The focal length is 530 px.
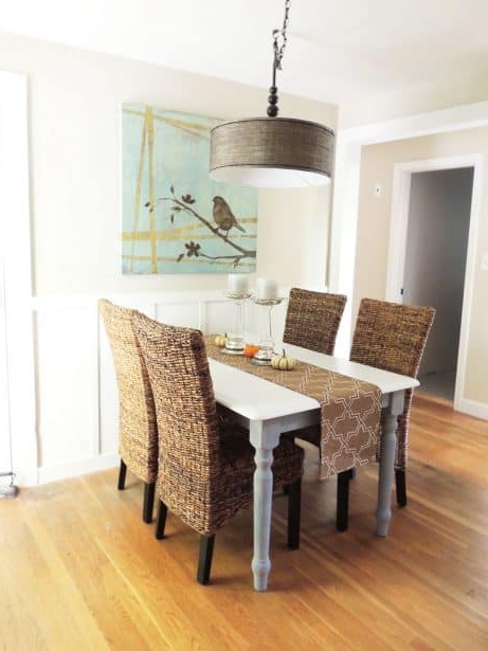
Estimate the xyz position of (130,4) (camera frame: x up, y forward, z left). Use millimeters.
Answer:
(1396, 2286, 493)

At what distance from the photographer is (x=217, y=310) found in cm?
346

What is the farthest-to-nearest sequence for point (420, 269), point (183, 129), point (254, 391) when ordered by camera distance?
point (420, 269) → point (183, 129) → point (254, 391)

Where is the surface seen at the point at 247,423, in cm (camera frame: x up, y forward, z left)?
(-38, 205, -1)

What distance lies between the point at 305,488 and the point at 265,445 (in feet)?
3.79

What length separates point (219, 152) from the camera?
79.7 inches

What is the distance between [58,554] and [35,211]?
166cm

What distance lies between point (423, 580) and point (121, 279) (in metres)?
2.12

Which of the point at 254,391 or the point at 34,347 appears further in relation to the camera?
the point at 34,347

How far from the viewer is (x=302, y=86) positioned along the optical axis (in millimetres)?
3409

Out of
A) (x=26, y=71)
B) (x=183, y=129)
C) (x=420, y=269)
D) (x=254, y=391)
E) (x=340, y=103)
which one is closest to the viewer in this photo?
(x=254, y=391)

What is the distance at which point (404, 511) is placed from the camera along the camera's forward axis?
2703 mm

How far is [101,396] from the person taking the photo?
3058 mm

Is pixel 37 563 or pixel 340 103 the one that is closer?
pixel 37 563

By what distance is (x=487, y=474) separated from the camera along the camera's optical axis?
317 centimetres

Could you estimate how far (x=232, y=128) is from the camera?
77.0 inches

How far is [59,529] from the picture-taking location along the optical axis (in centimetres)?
246

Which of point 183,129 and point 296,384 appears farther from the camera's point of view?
point 183,129

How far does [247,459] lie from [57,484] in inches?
53.5

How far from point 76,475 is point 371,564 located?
5.50ft

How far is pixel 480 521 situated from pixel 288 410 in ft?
4.50

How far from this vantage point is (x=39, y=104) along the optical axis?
2.66 meters

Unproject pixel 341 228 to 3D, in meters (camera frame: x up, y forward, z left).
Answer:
(0.74, 4.01, -0.74)
